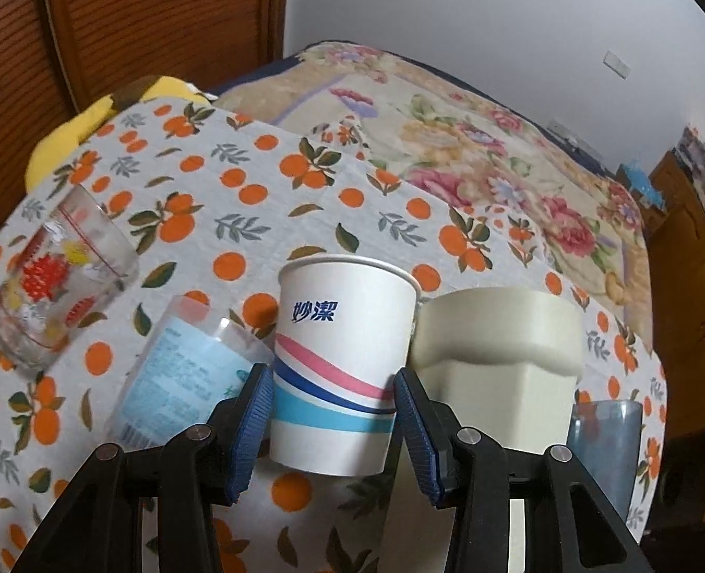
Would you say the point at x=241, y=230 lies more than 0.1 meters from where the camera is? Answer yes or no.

Yes

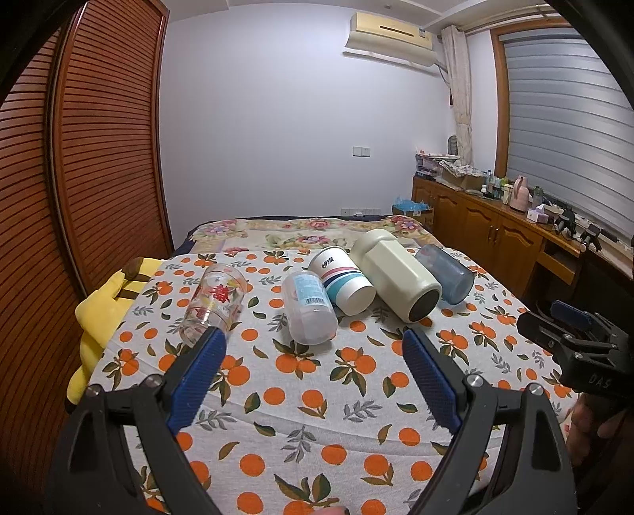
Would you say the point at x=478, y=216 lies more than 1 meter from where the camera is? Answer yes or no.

Yes

